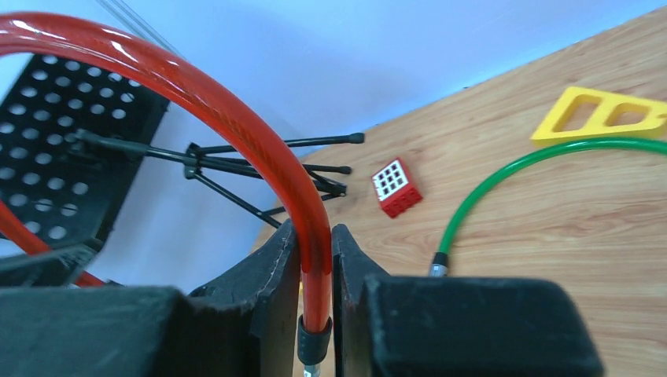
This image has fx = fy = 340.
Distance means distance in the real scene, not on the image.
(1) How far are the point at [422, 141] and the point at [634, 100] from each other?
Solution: 30.8 cm
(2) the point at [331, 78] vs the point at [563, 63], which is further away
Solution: The point at [331, 78]
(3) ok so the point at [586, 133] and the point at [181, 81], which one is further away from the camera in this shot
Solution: The point at [586, 133]
